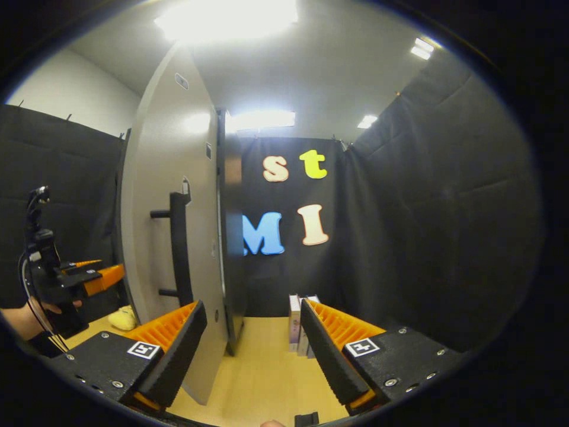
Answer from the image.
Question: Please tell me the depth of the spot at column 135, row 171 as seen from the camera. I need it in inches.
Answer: 5.0 in

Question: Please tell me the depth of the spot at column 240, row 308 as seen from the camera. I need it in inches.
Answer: 23.3 in

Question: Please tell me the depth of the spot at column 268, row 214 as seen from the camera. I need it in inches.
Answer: 48.2 in

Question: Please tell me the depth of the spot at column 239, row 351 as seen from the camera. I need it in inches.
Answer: 20.4 in

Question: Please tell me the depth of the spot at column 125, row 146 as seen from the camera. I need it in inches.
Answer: 4.8 in

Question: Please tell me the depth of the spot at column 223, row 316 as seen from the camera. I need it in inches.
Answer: 17.4 in

